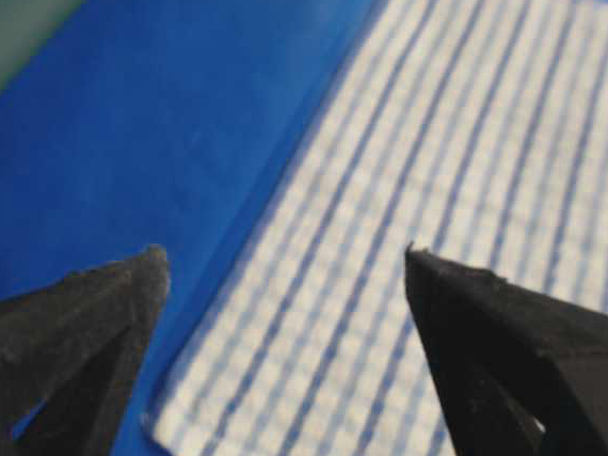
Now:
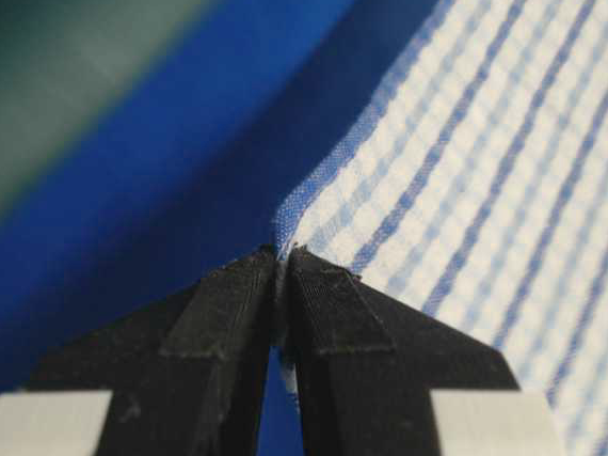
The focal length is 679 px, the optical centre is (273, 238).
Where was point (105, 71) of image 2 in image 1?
out of view
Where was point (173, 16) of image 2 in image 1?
out of view
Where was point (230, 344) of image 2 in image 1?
on the gripper
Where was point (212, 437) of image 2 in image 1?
on the gripper
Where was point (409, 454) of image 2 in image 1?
on the gripper
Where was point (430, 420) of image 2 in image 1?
on the gripper
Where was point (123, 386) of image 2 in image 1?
on the gripper
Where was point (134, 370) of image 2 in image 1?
on the gripper
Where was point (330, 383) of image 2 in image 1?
on the gripper
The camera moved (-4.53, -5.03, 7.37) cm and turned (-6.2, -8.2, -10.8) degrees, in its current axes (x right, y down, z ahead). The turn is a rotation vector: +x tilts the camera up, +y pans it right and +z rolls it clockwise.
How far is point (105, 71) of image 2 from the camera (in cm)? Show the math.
In image 1: out of view, so can't triangulate
Estimated depth ≈ 28.2 cm
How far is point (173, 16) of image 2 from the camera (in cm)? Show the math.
In image 1: out of view, so can't triangulate
Estimated depth ≈ 29.5 cm
